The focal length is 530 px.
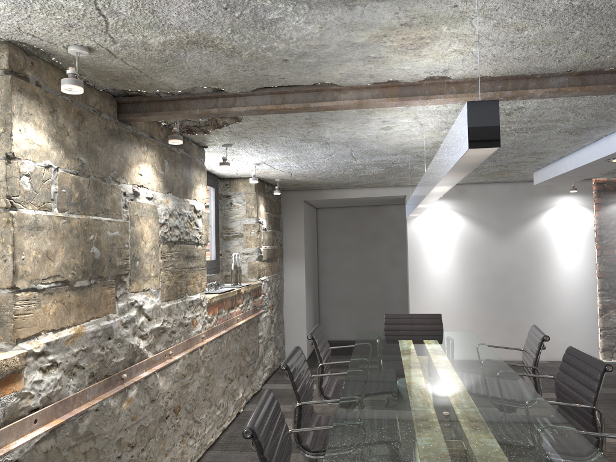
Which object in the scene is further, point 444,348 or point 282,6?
point 444,348

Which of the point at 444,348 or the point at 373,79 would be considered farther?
the point at 444,348

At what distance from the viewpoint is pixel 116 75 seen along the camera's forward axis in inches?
88.3

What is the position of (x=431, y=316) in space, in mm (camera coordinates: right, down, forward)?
(1025, 706, 4422)

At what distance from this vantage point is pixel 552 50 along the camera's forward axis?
207 cm

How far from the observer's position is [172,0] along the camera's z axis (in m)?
1.59

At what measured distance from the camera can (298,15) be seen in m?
1.71

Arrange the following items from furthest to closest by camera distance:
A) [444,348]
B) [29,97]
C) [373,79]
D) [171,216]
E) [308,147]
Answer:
[308,147] > [444,348] > [171,216] > [373,79] > [29,97]

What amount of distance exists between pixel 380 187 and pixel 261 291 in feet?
7.11

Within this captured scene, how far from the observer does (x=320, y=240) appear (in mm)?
8121

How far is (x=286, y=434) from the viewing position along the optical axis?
2096 mm

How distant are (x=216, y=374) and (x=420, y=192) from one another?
2.19 meters

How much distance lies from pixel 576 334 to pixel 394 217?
290 centimetres

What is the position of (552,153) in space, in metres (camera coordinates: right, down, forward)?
(2.05, -0.65, 4.47)

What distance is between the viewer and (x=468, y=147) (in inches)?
49.0

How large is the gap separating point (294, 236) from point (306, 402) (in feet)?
14.1

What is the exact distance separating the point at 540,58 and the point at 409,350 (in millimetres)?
2066

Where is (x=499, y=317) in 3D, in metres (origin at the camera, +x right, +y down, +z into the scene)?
(2.31, 1.04, 6.43)

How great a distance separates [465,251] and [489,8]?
201 inches

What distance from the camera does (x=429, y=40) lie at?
1939 millimetres

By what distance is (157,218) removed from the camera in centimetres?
301

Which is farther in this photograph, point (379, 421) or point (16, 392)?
point (379, 421)

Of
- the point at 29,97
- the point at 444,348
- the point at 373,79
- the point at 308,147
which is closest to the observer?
the point at 29,97
